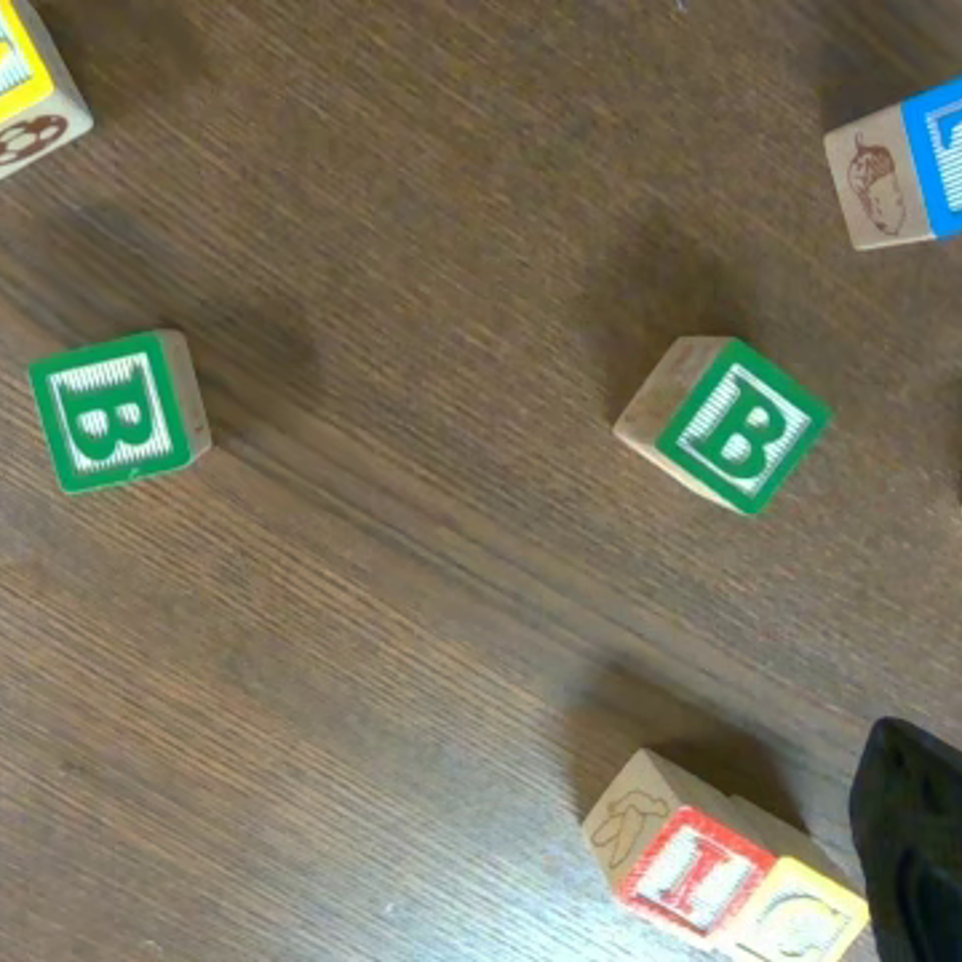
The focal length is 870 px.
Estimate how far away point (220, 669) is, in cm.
23.1
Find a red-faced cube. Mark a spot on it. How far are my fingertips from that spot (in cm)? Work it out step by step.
Where the fingertips would meet: at (363, 789), depth ≈ 9.5 cm
Red-faced cube: at (682, 856), depth ≈ 21.0 cm
Forward = object depth − fingertip depth = 21.0 − 9.5 = 11.5 cm
Right of the fingertips ≈ 7.7 cm
Down from the fingertips ≈ 5.7 cm
Straight-line distance = √(forward² + right² + down²) = √(11.5² + 7.7² + 5.7²) = 15.0 cm
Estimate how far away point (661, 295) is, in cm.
21.7
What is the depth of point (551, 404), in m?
0.22
